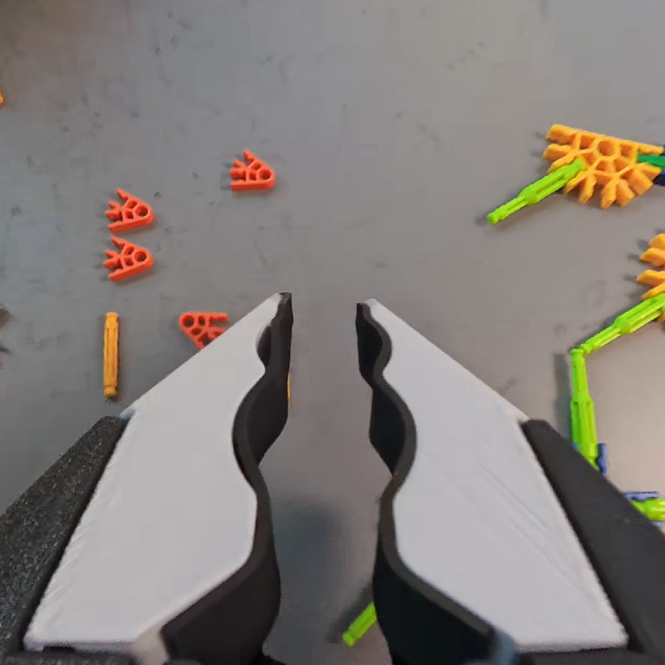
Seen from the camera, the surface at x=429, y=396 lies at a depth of 0.10 m.
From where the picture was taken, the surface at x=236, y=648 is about 0.07 m away.
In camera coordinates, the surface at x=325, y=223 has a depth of 0.19 m.
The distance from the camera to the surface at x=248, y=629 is 0.07 m.
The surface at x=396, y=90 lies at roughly 0.21 m from the camera.
